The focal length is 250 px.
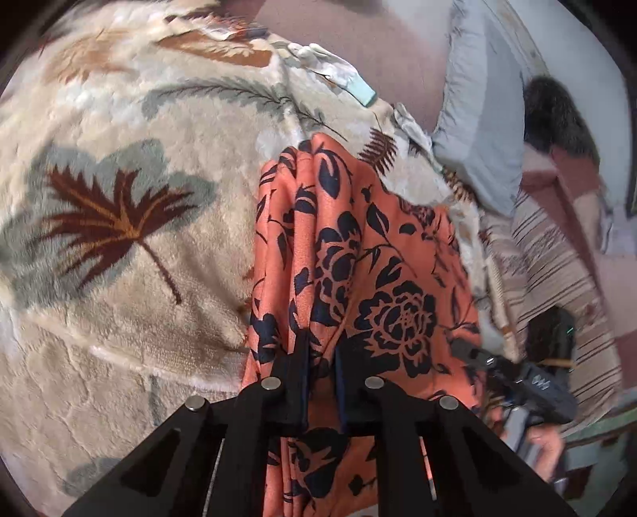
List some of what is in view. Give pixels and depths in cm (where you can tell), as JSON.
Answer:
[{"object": "orange floral garment", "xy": [358, 259]}, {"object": "pale blue pillow", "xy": [478, 131], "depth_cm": 34.3}, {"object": "leaf-patterned plush blanket", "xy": [120, 223], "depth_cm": 10.6}]

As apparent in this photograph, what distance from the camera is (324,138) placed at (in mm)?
150

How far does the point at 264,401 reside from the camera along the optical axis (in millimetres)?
70

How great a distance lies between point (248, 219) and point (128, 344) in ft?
0.365

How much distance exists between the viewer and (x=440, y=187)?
432mm

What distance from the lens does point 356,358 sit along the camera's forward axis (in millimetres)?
99

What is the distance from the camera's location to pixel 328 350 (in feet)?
0.354

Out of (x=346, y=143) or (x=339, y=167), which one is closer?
(x=339, y=167)

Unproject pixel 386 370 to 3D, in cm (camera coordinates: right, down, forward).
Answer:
(4.1, 5.8, 13.5)

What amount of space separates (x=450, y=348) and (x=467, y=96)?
493 millimetres

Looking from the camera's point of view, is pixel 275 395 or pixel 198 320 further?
pixel 198 320

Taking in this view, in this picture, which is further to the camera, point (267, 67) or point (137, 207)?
point (267, 67)

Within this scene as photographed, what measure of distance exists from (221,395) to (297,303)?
6.7 cm

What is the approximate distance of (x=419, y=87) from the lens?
1.218 feet

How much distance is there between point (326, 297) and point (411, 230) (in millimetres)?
117

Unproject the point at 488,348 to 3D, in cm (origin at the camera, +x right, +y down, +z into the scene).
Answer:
(28.8, 12.7, 32.5)

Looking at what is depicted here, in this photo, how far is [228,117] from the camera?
0.574 ft

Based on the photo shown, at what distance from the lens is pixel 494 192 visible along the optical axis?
17.64 inches
